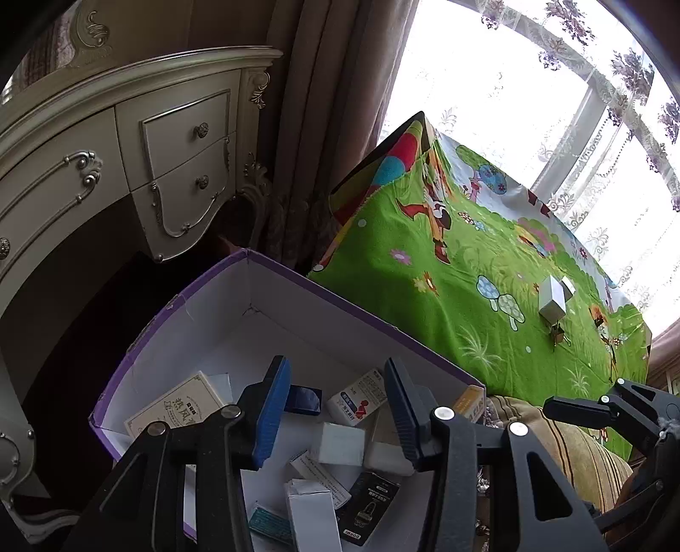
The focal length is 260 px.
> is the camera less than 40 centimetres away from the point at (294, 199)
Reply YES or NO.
NO
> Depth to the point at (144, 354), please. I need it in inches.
7.3 inches
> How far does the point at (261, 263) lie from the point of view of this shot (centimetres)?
26.7 centimetres
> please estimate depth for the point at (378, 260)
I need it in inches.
10.3 inches
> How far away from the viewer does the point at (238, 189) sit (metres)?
0.595 metres
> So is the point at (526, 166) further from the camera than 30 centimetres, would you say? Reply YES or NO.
YES
